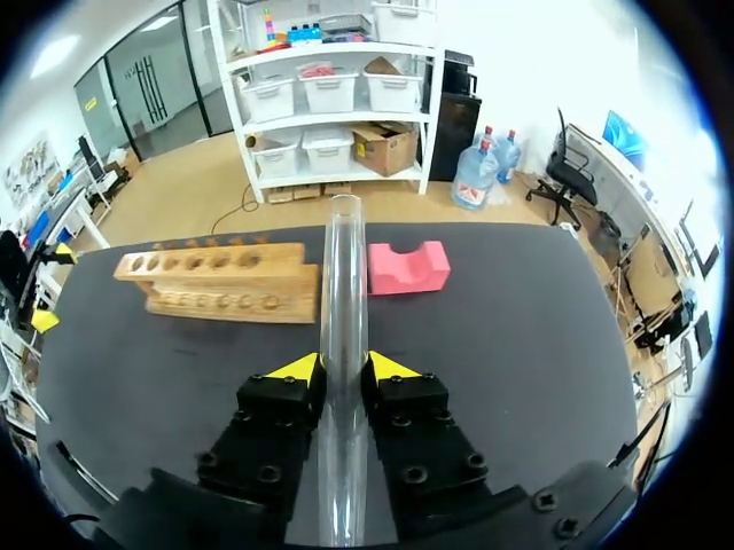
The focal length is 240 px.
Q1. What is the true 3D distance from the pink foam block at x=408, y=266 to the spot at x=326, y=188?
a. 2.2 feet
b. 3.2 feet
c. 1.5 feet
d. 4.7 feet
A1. d

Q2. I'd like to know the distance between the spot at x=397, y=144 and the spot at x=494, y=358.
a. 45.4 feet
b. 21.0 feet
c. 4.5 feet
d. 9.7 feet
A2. c

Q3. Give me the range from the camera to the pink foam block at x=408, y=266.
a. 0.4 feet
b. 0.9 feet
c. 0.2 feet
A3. b

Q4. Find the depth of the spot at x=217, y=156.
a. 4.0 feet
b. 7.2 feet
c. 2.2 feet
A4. b

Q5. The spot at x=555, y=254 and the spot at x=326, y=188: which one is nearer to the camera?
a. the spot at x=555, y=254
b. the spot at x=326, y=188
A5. a

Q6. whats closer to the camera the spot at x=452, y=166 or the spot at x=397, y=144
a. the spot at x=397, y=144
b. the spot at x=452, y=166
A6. a

